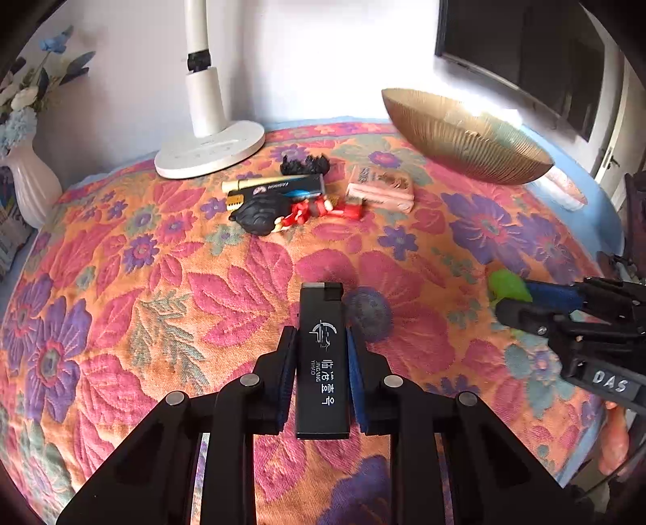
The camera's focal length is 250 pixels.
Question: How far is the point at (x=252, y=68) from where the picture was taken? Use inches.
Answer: About 11.6 inches from the camera.

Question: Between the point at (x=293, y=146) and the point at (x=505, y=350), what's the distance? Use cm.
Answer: The distance is about 30.8 centimetres.

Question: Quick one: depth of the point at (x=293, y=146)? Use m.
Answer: Roughly 0.287 metres.

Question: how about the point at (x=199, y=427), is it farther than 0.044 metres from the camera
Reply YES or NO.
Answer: YES

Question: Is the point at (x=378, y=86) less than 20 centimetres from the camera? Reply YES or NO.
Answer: NO

